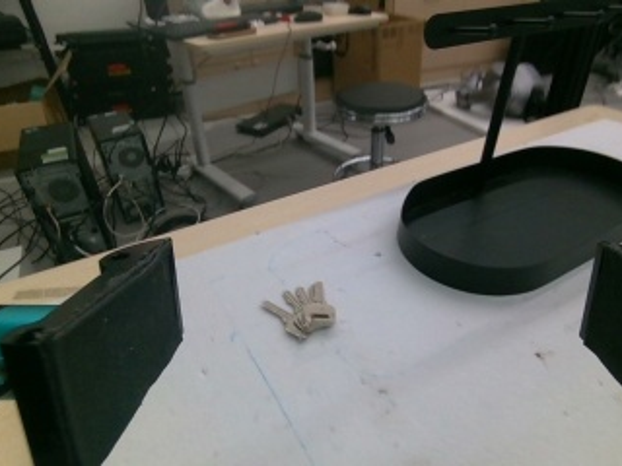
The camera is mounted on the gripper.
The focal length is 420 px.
How far from the camera would you say the spot at pixel 98,177 is?
[1] 0.95 m [2] 1.56 m
=> 2
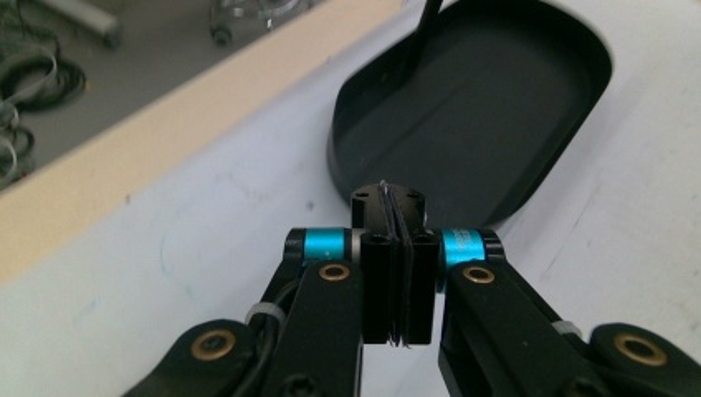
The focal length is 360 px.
How far from the camera would you say the spot at pixel 63,65 is?
[1] 1.13 m [2] 2.33 m
=> 1
